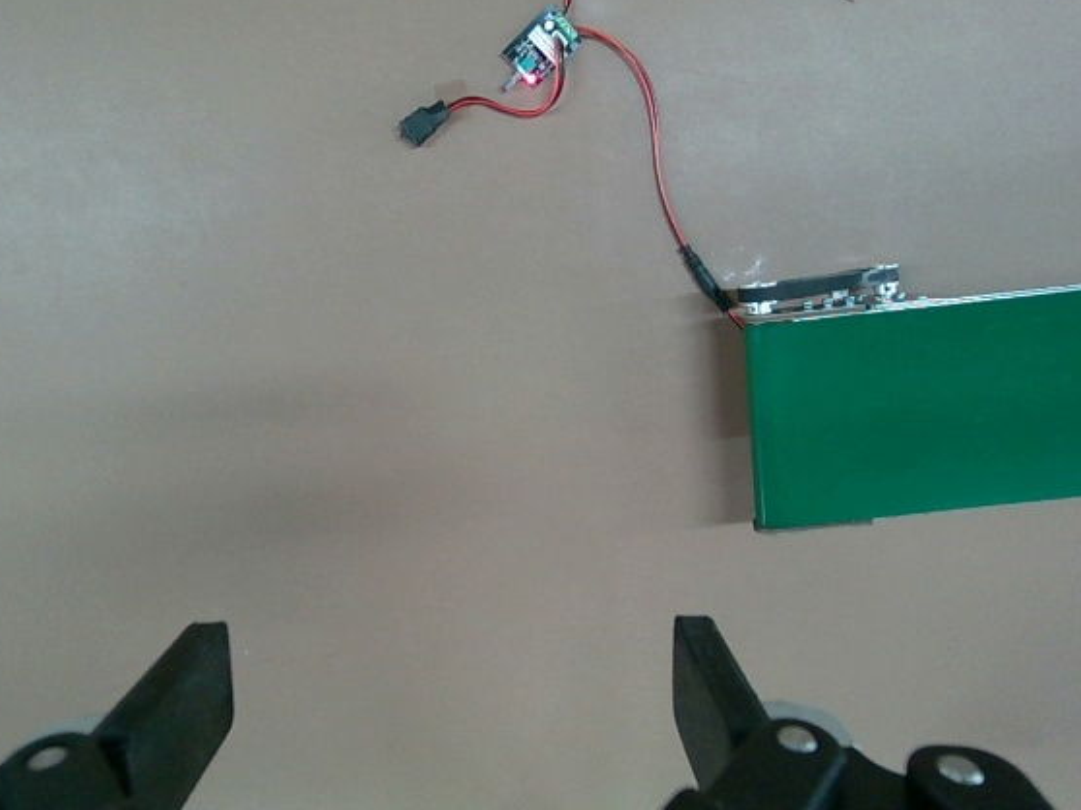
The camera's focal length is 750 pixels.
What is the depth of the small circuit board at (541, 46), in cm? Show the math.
Actual size ≈ 6.4 cm
Edges: (504, 85), (568, 20)
Size in the image = √((568 - 504)² + (85 - 20)²) = 91 px
Distance = focal length × actual size / size in the image = 750 × 6.4 / 91 = 52.7 cm
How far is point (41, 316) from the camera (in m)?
0.592
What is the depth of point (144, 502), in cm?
61.6
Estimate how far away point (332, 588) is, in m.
0.625
